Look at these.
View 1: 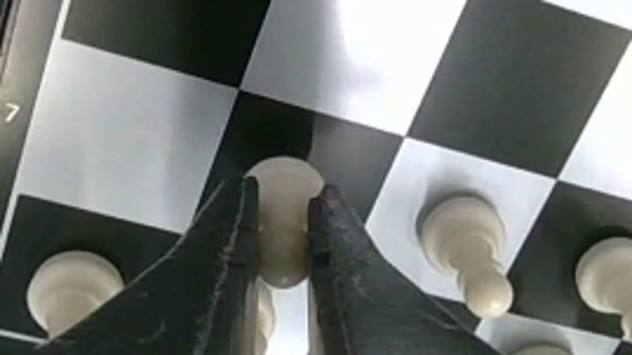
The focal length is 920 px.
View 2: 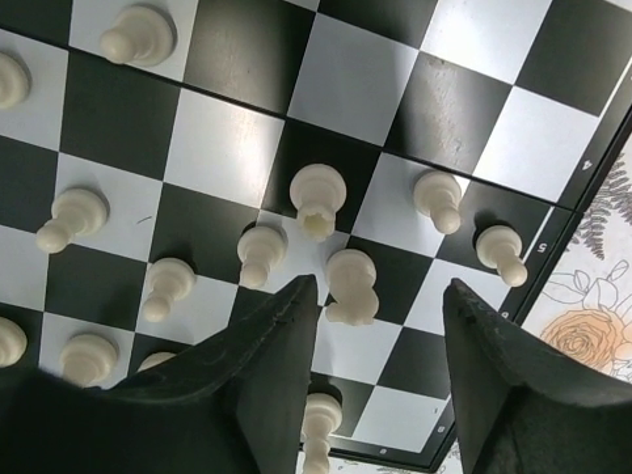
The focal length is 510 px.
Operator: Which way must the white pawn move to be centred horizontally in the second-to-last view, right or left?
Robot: Left.
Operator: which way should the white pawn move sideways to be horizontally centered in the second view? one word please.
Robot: Right.
